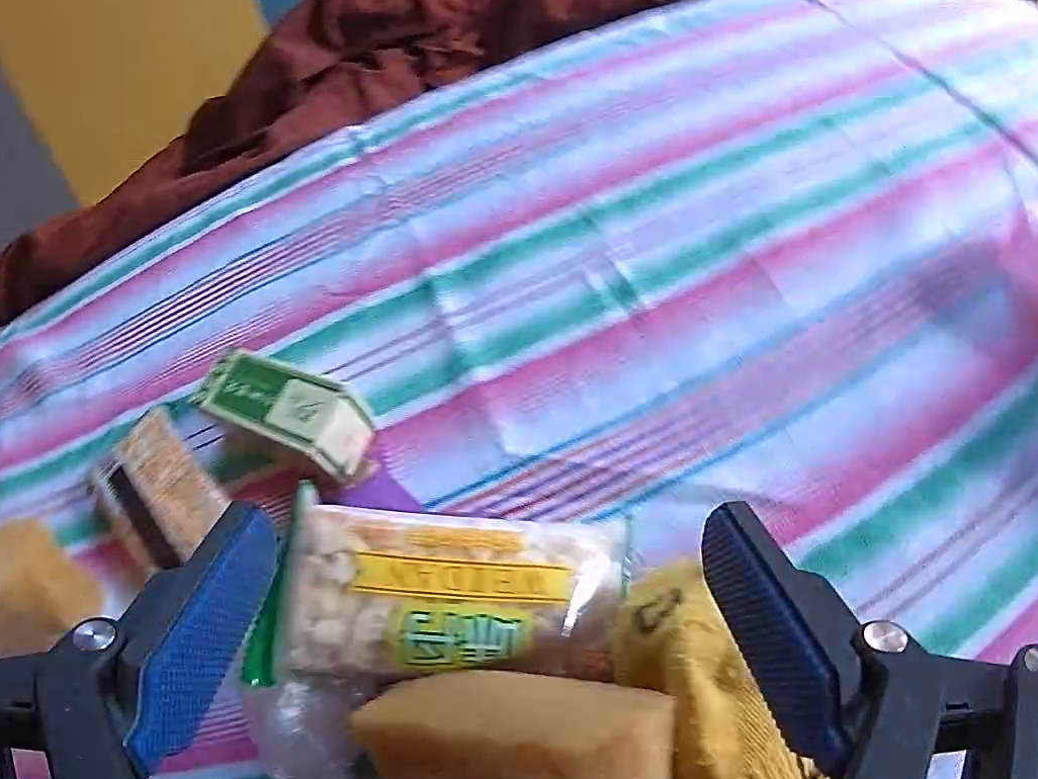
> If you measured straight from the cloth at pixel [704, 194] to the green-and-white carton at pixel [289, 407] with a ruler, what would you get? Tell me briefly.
I'd say 20.4 centimetres.
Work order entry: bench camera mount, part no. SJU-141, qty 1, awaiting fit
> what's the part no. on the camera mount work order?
The part number is SJU-141.
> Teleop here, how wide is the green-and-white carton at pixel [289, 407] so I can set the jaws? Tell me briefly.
Close to 2.9 centimetres.
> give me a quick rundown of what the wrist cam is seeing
The gripper's two blue-padded fingers are open over a group of items on a striped cloth. Between and around them are a clear packet with a yellow label, a small carton, a tan block and some yellow fabric-like material. A crumpled reddish-brown cloth lies at the far edge.
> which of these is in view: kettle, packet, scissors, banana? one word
Packet
